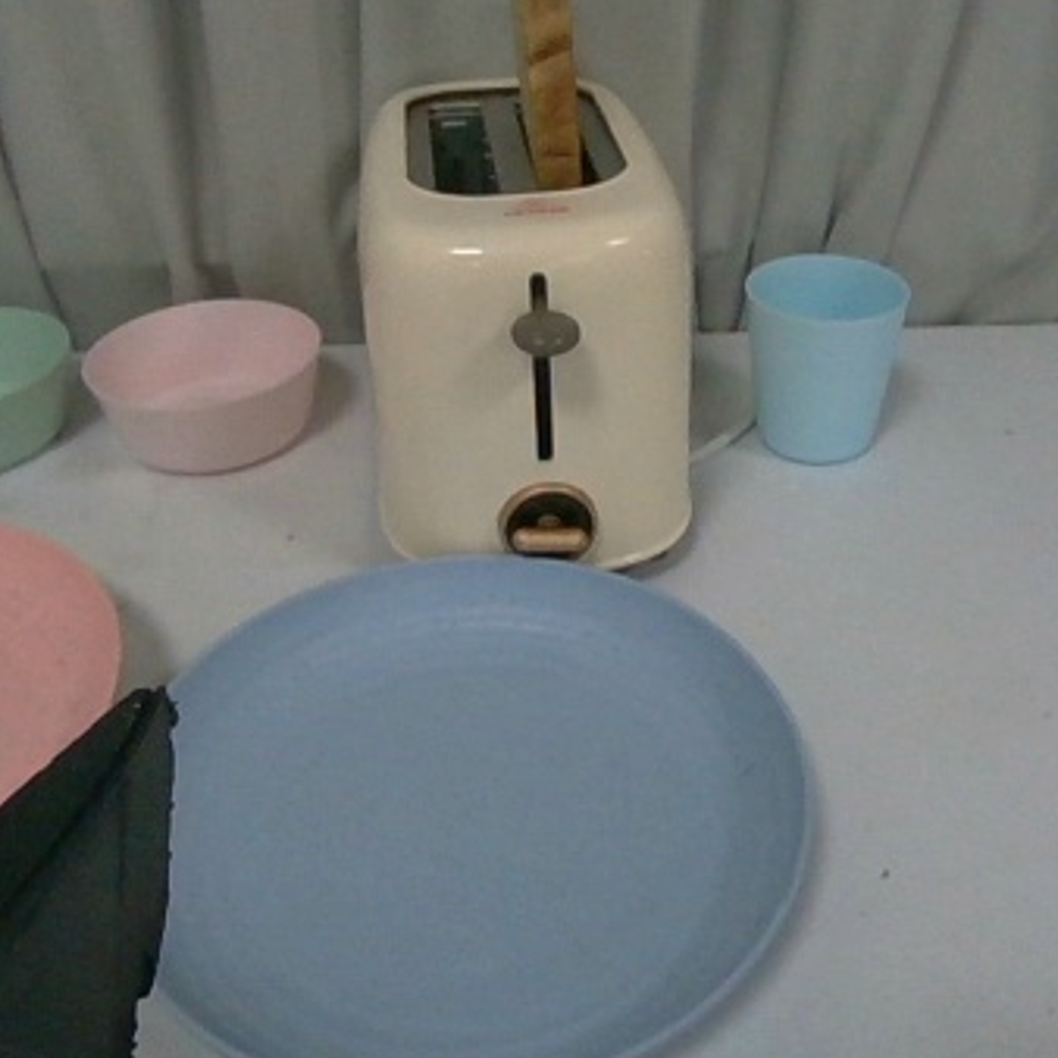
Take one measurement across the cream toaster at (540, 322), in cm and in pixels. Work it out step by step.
Physical size ~ 12.8 cm
Edges: (364, 322), (690, 322)
Apparent size = 690 - 364 = 326 px
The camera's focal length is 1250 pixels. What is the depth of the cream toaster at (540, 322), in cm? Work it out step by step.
Distance = focal length * physical size / apparent size = 1250 * 12.8 / 326 = 49.1 cm
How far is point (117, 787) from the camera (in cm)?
8.6
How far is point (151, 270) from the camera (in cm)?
70.4
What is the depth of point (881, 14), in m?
0.613
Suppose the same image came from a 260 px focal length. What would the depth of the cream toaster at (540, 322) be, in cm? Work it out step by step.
Distance = focal length * physical size / apparent size = 260 * 12.8 / 326 = 10.2 cm
